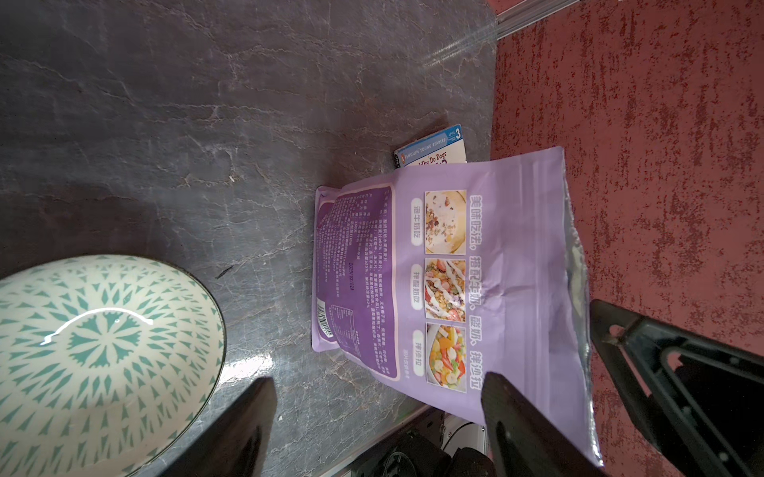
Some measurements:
If the robot collected items in top-down order as shown in the photo, which of the blue dog book at (434,151) or the pouch at (455,280) would be collected earlier?
A) the blue dog book B) the pouch
A) the blue dog book
If the pouch at (455,280) switched sides relative to the gripper, would it end up on the camera's right?
A) yes B) no
B) no
Taking the gripper as zero, is the pouch at (455,280)'s sideways error toward the camera's right or left?
A) left B) right
B) right
In pixel coordinates with the origin at the top-left and y increasing downward, which has the larger y value: the blue dog book at (434,151) or the pouch at (455,280)?
A) the blue dog book B) the pouch
B) the pouch
Pulling the breakfast bowl at (95,351) to centre it in the picture: is the leading edge its right or left side?
A) right B) left
A) right
